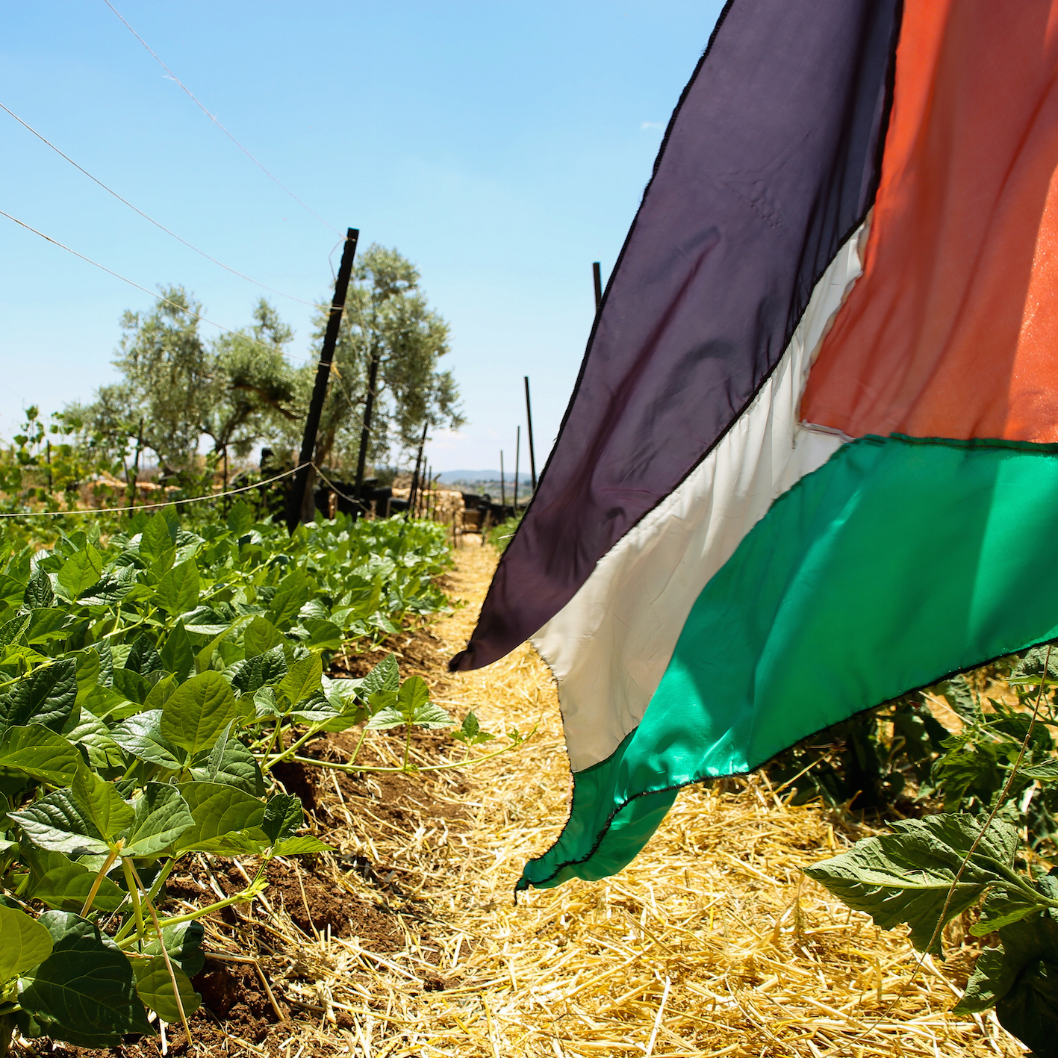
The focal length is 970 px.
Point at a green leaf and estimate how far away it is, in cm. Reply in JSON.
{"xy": [922, 871], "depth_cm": 75.8}
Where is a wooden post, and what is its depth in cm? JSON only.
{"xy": [320, 392], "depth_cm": 411.4}
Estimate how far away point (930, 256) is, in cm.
78.6
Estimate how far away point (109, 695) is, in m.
0.759
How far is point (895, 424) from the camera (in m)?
0.783
